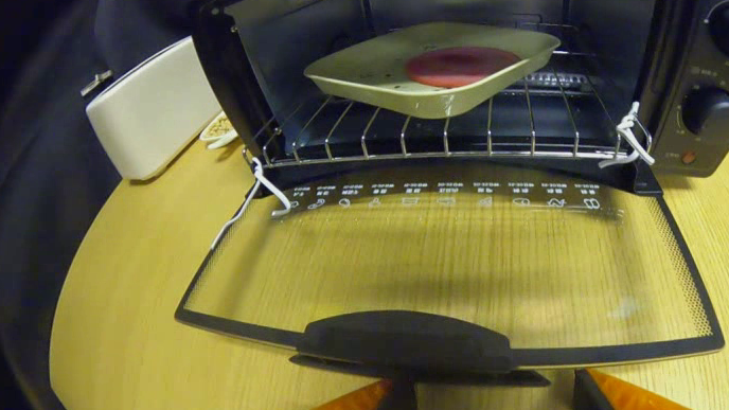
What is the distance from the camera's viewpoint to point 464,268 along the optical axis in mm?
184

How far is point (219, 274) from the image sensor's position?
244 mm

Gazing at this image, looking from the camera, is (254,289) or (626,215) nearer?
(626,215)

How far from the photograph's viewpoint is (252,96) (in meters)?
0.226

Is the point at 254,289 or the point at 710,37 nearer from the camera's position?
the point at 710,37

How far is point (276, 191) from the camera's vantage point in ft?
0.836

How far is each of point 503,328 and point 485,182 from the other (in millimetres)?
120

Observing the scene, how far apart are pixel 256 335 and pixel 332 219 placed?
10.4 cm

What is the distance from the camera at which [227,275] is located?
9.45 inches

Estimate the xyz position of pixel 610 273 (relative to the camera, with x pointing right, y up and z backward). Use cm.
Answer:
(13.2, -4.2, -15.1)

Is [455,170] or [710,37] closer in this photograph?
[710,37]

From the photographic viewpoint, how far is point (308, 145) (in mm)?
265

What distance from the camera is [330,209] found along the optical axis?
10.11 inches

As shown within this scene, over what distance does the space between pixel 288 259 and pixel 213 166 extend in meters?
0.208

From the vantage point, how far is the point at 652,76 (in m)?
0.129

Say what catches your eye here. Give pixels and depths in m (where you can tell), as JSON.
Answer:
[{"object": "wire rack", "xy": [395, 134]}, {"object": "cream-coloured box", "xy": [149, 113]}, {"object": "pale square plate", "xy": [395, 75]}, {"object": "black toaster oven", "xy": [712, 75], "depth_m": 0.106}]

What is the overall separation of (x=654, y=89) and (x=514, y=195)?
12.1cm

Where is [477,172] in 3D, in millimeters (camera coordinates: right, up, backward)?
(79, 28, -239)
